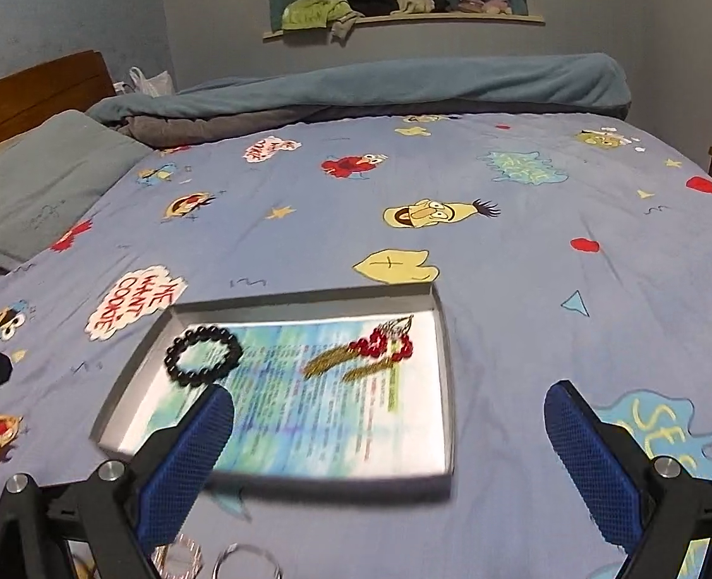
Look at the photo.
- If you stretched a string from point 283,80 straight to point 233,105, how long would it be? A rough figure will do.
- 18 cm
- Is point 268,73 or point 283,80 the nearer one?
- point 283,80
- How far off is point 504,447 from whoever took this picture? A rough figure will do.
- 24 cm
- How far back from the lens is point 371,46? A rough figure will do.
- 190 cm
